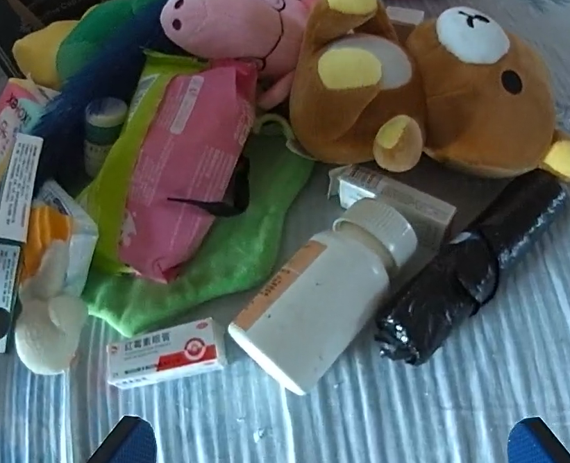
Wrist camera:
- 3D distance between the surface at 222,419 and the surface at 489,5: 48.9cm
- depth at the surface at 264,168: 29.7cm
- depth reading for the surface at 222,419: 21.9cm
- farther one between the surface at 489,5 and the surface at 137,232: The surface at 489,5
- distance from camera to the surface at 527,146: 21.6cm
